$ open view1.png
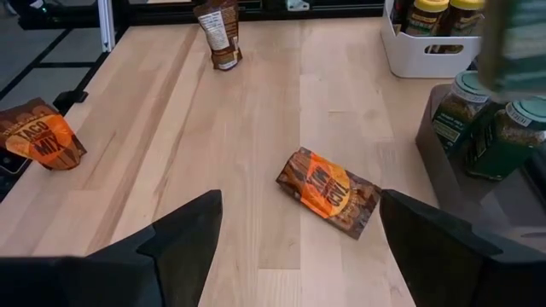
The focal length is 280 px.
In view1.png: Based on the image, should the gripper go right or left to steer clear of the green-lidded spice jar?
left
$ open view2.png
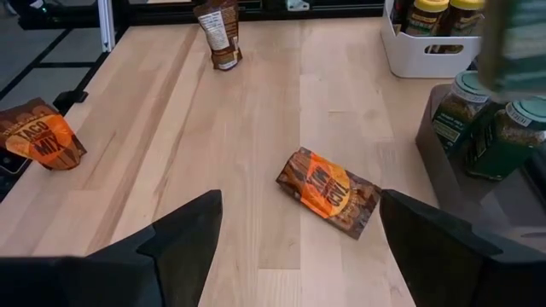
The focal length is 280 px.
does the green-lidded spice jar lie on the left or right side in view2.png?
right
